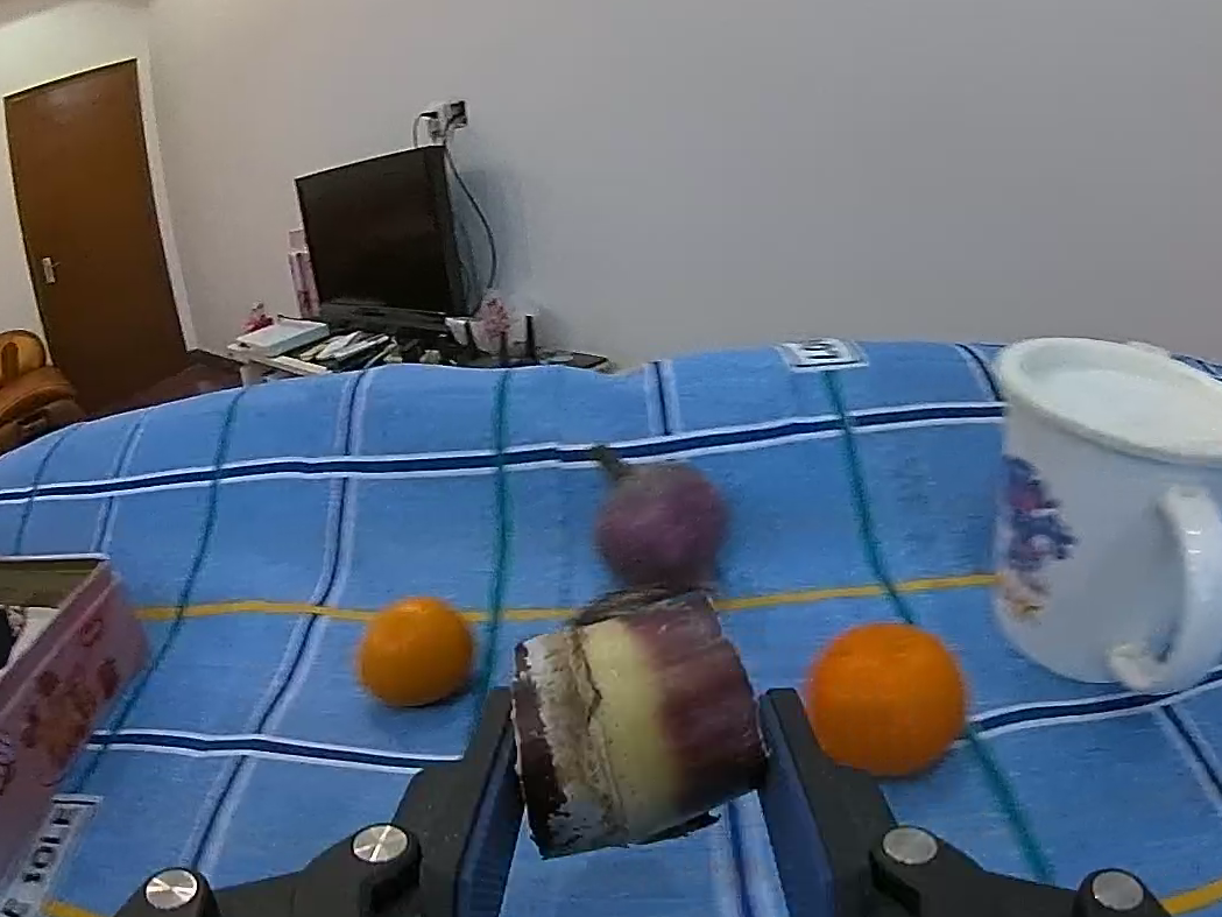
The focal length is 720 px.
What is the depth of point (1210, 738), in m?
0.177
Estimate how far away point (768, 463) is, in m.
0.304
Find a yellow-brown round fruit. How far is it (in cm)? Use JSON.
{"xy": [418, 648], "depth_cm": 22.6}
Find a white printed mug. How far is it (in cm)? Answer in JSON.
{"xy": [1130, 453], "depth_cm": 16.8}
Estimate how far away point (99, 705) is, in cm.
22.7
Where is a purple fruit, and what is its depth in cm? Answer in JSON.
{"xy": [664, 512], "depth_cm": 26.0}
